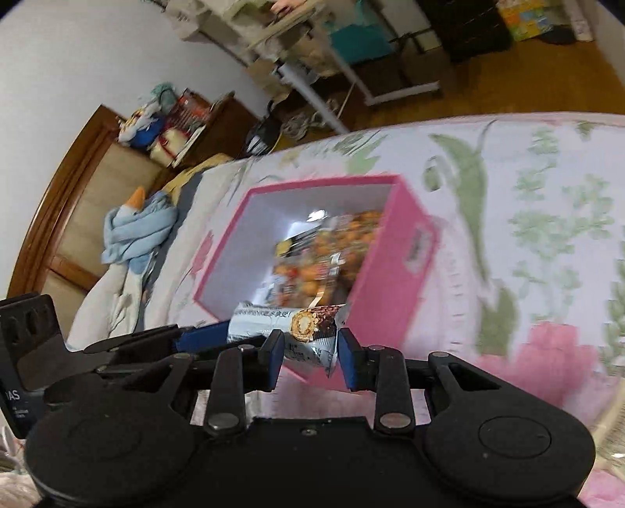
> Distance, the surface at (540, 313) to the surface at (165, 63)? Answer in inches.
around 77.0 inches
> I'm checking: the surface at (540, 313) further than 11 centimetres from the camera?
yes
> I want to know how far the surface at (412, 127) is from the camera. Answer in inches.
around 16.8 inches
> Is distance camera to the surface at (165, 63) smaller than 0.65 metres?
no
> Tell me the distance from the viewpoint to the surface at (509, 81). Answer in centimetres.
around 77.1 centimetres
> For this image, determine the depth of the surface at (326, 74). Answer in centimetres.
around 131.0 centimetres
